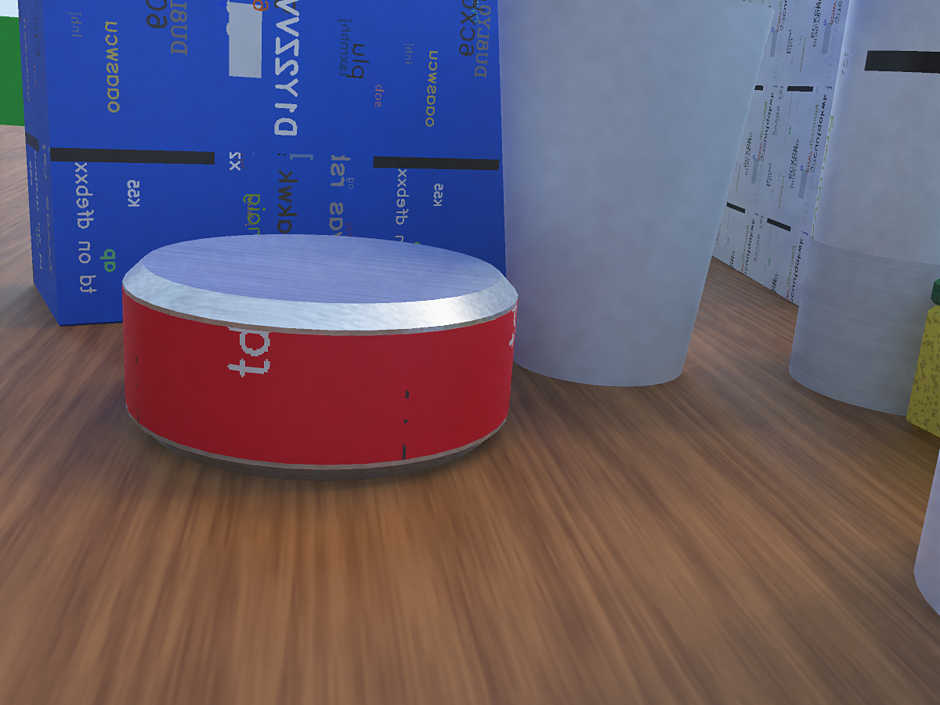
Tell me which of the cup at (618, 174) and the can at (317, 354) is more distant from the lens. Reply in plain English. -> The cup is further.
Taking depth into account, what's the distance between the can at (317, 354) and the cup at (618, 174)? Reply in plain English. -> Straight line: 10.0 centimeters.
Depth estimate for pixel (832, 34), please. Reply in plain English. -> 35.5 centimeters or so.
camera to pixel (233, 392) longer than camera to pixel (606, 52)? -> No
